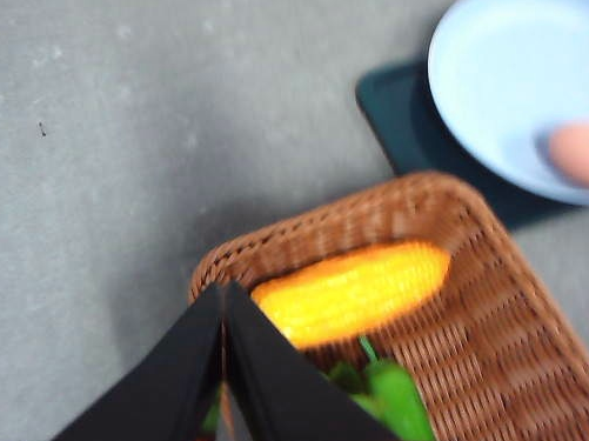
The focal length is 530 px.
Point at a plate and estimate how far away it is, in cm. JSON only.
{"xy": [509, 66], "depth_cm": 47.0}
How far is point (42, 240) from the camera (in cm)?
42.3
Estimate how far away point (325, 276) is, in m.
0.332
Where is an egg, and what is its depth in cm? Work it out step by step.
Position in the image: (569, 140)
Edge pixels: (570, 124), (570, 178)
Size in the image = 178 - 124 = 54 px
Actual size ≈ 4.1 cm
Depth = focal length × actual size / size in the image = 530 × 4.1 / 54 = 40.2 cm
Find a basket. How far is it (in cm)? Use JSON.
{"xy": [499, 363], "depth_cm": 33.6}
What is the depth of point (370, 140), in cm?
44.8
